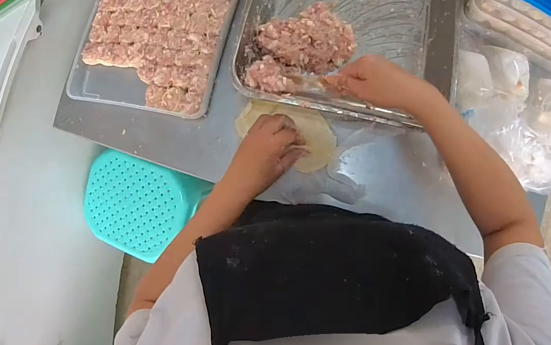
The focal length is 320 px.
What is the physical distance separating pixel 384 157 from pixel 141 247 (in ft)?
2.114

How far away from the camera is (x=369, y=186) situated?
500 millimetres

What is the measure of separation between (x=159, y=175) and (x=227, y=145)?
335 mm

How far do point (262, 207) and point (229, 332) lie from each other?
283mm

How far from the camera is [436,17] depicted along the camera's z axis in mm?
452

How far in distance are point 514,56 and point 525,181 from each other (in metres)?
0.213

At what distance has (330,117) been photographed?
49.6 centimetres

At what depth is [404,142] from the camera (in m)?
0.489

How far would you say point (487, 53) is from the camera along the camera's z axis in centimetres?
42.4

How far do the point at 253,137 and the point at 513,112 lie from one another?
1.245 feet

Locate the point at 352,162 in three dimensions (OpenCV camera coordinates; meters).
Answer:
(0.122, -0.015, 0.503)

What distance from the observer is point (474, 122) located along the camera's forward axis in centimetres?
39.3

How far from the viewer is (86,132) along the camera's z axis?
540mm

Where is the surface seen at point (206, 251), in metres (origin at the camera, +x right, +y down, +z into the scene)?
(-0.062, 0.070, 0.274)

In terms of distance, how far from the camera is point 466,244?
1.596ft

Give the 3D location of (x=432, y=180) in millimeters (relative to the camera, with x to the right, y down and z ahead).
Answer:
(260, 13, 487)

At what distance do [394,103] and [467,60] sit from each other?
6.88 inches

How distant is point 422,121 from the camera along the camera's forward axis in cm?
34.7
